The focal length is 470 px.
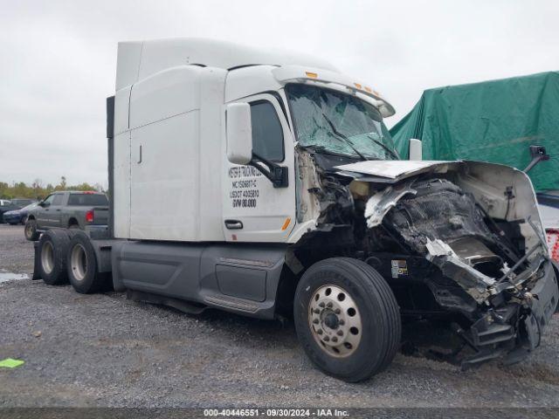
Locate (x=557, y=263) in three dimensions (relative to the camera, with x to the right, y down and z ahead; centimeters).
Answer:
(281, 54, 479)

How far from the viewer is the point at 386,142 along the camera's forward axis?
5.75 metres

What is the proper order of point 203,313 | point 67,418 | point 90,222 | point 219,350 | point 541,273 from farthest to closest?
point 90,222
point 203,313
point 219,350
point 541,273
point 67,418

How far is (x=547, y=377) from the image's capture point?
4.15 meters

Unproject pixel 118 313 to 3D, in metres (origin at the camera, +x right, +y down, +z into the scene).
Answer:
(-2.18, 1.42, 6.43)

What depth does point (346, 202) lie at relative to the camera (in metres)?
4.39

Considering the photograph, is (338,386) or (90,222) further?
(90,222)

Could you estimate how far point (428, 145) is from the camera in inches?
331

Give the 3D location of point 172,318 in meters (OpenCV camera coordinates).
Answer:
(-1.41, 1.43, 6.23)

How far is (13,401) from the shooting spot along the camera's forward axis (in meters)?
3.60

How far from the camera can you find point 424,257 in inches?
154

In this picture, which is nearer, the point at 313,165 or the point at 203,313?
the point at 313,165

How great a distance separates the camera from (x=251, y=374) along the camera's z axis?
4180 mm

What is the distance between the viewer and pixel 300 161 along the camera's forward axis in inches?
184

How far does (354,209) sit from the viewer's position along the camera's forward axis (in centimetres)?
440

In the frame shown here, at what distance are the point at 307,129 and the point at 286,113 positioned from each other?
0.27 m

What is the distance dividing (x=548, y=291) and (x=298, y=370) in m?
2.24

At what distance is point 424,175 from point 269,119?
1.69 metres

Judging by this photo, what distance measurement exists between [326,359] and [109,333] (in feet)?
8.98

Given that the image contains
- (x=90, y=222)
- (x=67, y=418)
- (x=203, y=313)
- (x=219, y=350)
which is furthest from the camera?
(x=90, y=222)

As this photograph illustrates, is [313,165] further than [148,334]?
No

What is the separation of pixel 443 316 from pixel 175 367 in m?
2.57

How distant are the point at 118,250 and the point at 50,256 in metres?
2.59
